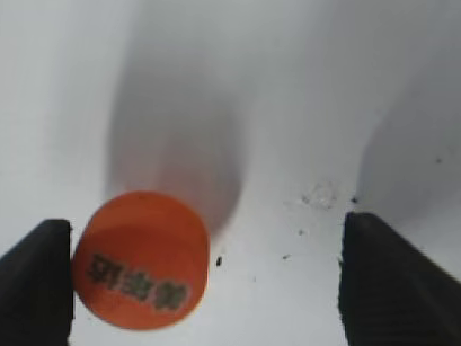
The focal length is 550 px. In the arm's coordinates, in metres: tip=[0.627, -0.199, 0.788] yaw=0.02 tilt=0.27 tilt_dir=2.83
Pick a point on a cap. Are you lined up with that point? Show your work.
Cap: pixel (141, 257)
Going straight down, the gripper lands at: (207, 260)
Offset right in the picture ~ -0.007 m
Offset up in the picture ~ 0.012 m
Picture right, in the arm's axes = (cos(yaw), sin(yaw)) = (cos(0.02), sin(0.02)) = (1.000, 0.020)
Picture up, in the arm's axes = (-sin(yaw), cos(yaw)) = (-0.020, 1.000)
Move = offset right * picture right + offset up * picture up = -0.007 * (1.000, 0.020) + 0.012 * (-0.020, 1.000) = (-0.007, 0.012) m
New position = tip + move = (0.627, -0.199) + (-0.007, 0.012) = (0.620, -0.187) m
Length of the move = sqrt((-0.007)**2 + 0.012**2) = 0.014 m
Lined up (within 0.02 m)? 0.014 < 0.02, so yes
